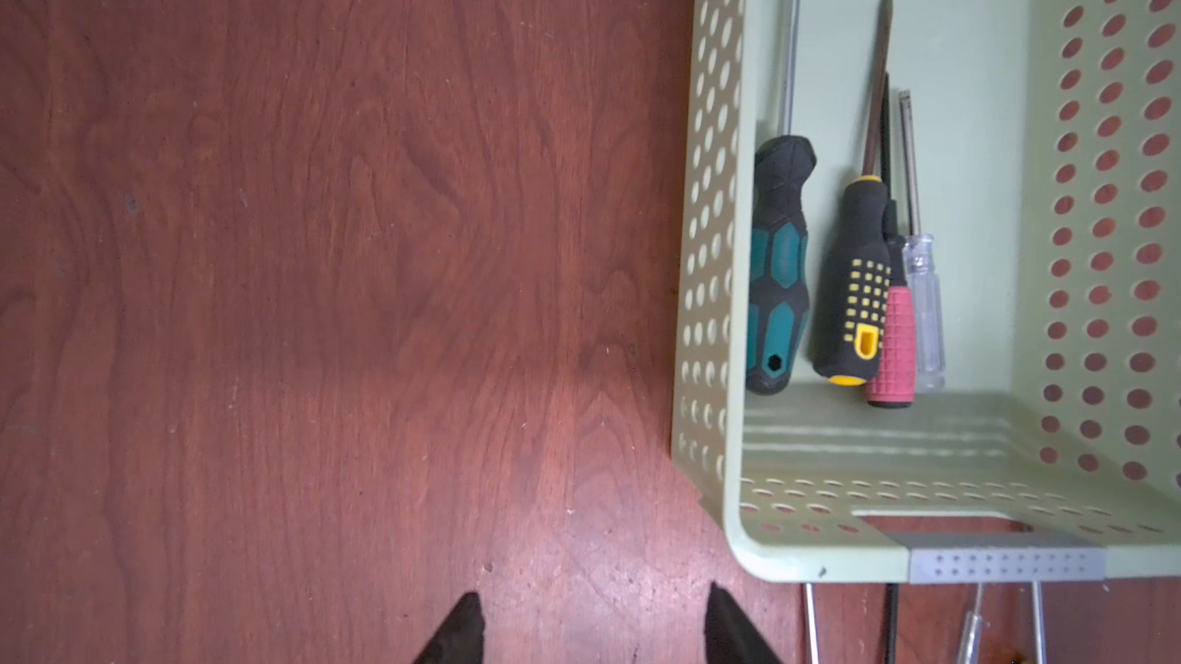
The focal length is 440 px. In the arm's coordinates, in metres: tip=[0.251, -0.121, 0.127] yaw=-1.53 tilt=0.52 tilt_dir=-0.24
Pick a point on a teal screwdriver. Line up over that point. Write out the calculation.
Teal screwdriver: pixel (780, 302)
Going straight down, the gripper lands at: (563, 470)
Gap right in the picture ≈ 0.090 m
Gap up in the picture ≈ 0.071 m
Picture right, in the arm's axes = (cos(yaw), sin(yaw)) = (cos(-1.53), sin(-1.53)) = (0.041, -0.999)
Picture up, in the arm's axes = (-sin(yaw), cos(yaw)) = (0.999, 0.041)
Move = gap right * picture right + gap up * picture up = 0.090 * (0.041, -0.999) + 0.071 * (0.999, 0.041) = (0.075, -0.087) m
Target = tip + move = (0.251, -0.121) + (0.075, -0.087) = (0.326, -0.208) m
Distance to move = sqrt(0.075^2 + (-0.087)^2) = 0.115 m
Lined up before the move (within 0.02 m)? 0.115 >= 0.02, so no
